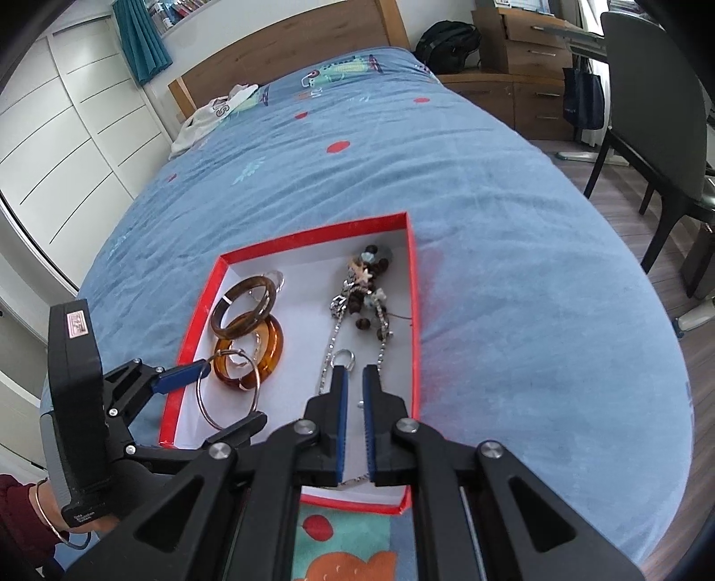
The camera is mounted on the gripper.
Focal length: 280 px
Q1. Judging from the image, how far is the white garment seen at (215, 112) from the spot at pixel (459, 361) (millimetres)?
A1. 1590 millimetres.

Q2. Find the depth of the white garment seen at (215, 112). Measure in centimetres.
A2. 106.2 centimetres.

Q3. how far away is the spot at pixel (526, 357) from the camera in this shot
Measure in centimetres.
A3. 15.1 centimetres.

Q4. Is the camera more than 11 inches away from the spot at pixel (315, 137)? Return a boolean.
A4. True

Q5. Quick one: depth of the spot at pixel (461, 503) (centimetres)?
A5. 4.7 centimetres.

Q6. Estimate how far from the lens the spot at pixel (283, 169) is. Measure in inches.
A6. 17.2 inches.

